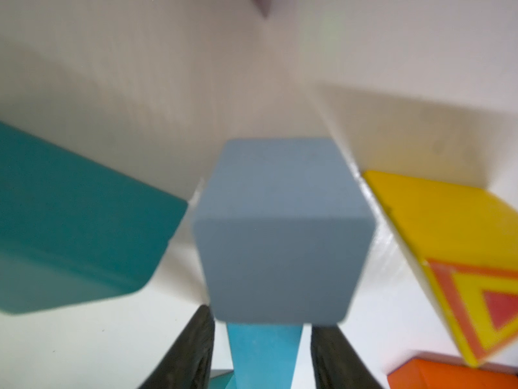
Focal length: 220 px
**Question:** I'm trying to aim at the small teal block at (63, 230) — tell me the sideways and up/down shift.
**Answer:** Left by 4.3 cm, up by 6.1 cm.

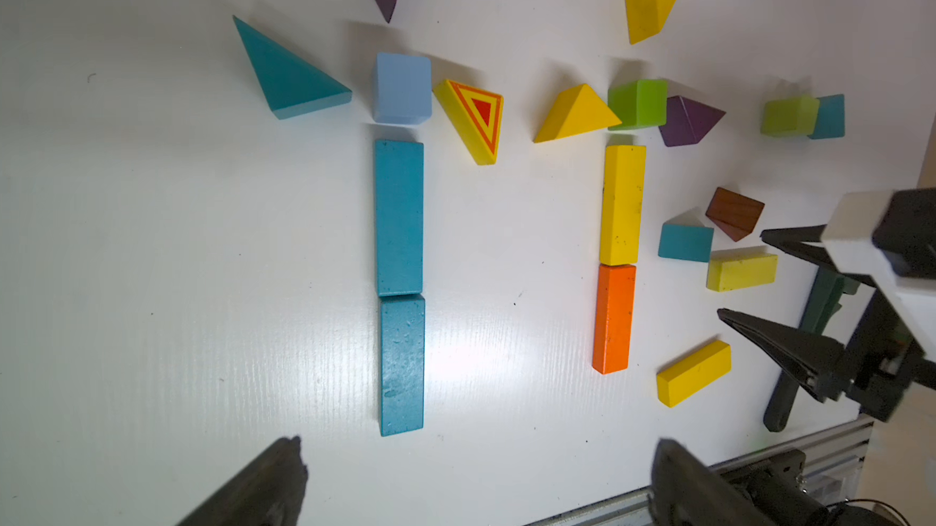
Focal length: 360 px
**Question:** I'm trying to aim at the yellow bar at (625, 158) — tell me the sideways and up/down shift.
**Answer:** Right by 11.7 cm, up by 2.6 cm.

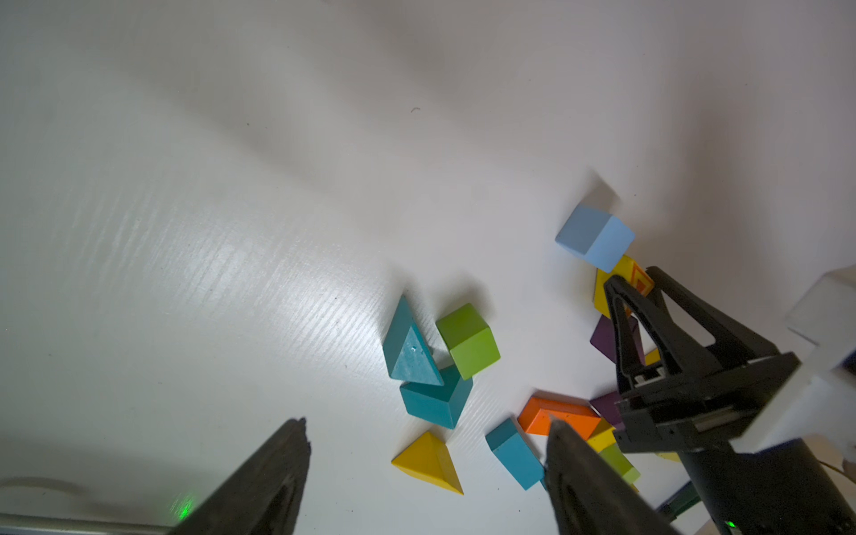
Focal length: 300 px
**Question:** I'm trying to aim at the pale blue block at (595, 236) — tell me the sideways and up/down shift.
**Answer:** Right by 10.7 cm, up by 1.8 cm.

